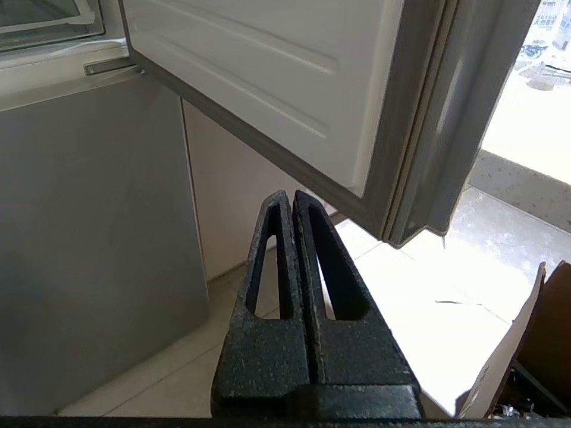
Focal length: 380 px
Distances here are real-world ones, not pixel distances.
<question>Measure the straight-line distance from the spot at pixel [60, 264] to the spot at pixel [383, 272]. Use a full sentence.</question>
<answer>Taking depth into account, the spot at pixel [60, 264] and the spot at pixel [383, 272] are 927 mm apart.</answer>
<question>How far is the spot at pixel [500, 292] from me, looking through this camera? Use a full sentence.</question>
<answer>The distance from the camera to the spot at pixel [500, 292] is 1195 mm.</answer>
<question>What's the distance from my viewpoint to the spot at pixel [60, 264]? Use a full sentence.</question>
<answer>The scene depth at the spot at pixel [60, 264] is 669 mm.</answer>
<question>please estimate depth for the spot at pixel [422, 290]
Use a full sentence.</question>
<answer>The camera's distance to the spot at pixel [422, 290] comes out to 1193 mm.</answer>
<question>I'm wondering how far the spot at pixel [52, 325] is from the spot at pixel [422, 290]. Use a full sentence.</question>
<answer>Between the spot at pixel [422, 290] and the spot at pixel [52, 325], the distance is 994 mm.</answer>
<question>Estimate how far from the lens the spot at pixel [385, 283] is. Use a full sentence.</question>
<answer>The spot at pixel [385, 283] is at a depth of 1212 mm.</answer>
<question>For this image, determine the depth of the spot at pixel [474, 403]. Use a full sentence.</question>
<answer>The estimated depth of the spot at pixel [474, 403] from the camera is 760 mm.</answer>
<question>Depth estimate for the spot at pixel [52, 325], please. Use a full sentence.</question>
<answer>The spot at pixel [52, 325] appears at a camera distance of 719 mm.</answer>
